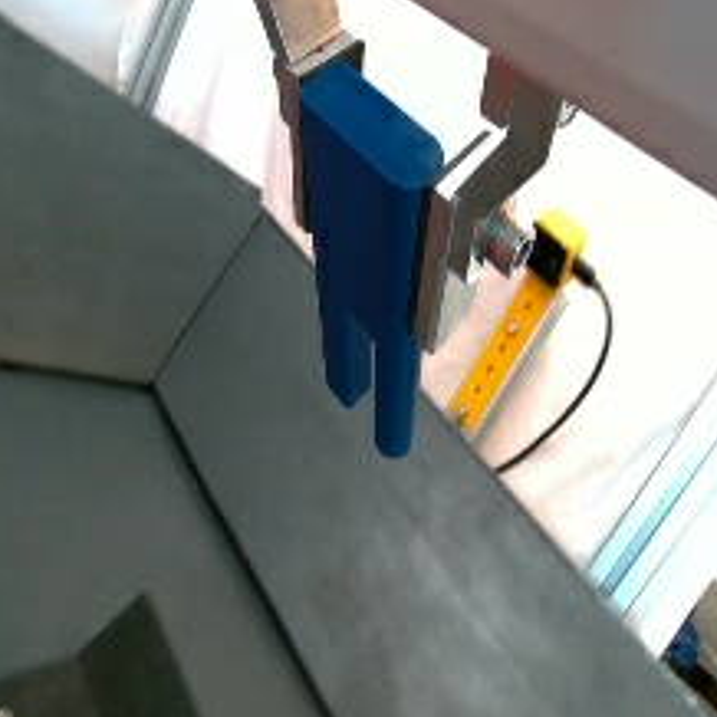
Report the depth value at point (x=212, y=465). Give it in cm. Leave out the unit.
44.8
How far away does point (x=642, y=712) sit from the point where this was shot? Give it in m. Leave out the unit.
0.357
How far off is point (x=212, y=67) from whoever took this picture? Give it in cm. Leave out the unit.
86.5
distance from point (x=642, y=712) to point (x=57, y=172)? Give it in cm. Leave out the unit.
54.7
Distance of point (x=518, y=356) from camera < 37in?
Yes
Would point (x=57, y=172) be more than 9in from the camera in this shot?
Yes
